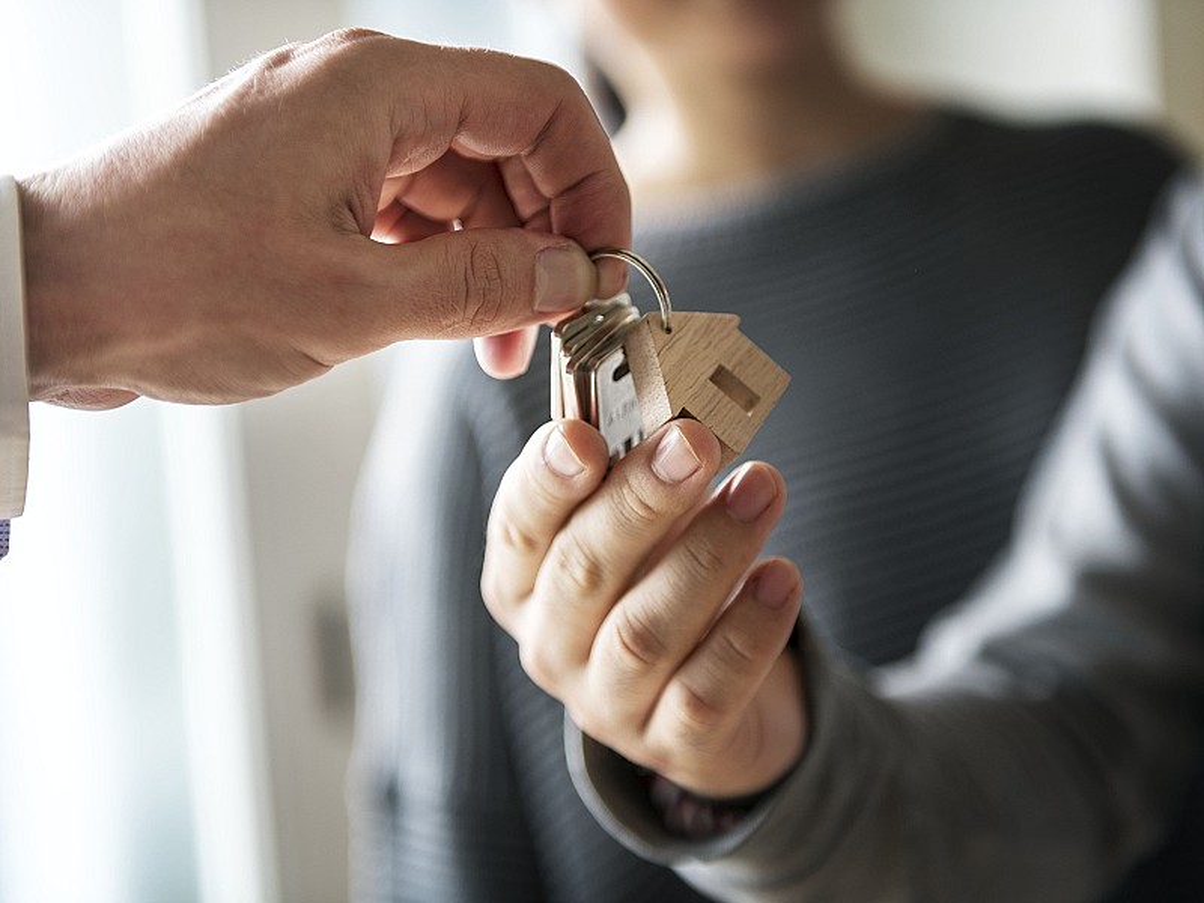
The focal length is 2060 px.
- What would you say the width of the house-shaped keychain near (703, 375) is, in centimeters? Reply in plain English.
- That'd be about 3.6 centimeters.
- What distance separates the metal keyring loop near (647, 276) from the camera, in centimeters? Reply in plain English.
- Roughly 51.5 centimeters from the viewpoint.
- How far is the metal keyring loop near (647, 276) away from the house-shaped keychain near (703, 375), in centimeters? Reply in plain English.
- Close to 2.9 centimeters.
